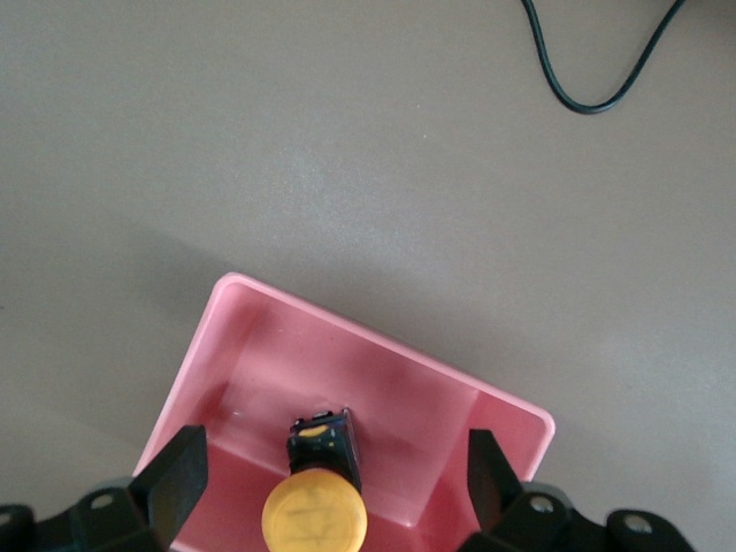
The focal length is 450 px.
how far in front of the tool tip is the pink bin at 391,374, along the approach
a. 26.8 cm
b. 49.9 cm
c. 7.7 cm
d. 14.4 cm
c
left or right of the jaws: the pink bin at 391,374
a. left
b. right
b
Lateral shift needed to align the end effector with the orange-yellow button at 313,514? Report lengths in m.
0.010 m left
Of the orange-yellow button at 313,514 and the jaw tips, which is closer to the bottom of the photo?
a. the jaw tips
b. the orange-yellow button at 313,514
b
